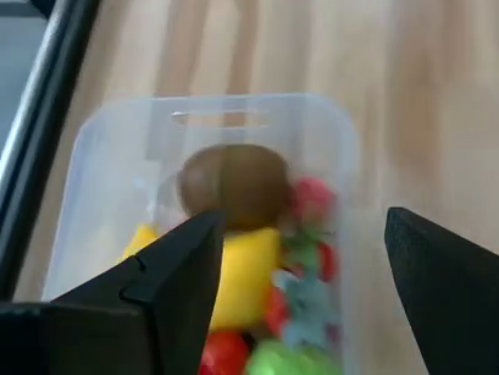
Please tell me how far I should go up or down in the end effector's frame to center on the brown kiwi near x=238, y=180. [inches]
You'd move 1.1 in down.
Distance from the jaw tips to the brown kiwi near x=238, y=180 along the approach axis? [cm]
About 9.9 cm along the axis.
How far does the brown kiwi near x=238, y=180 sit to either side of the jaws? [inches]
Looks like 1.2 in left.
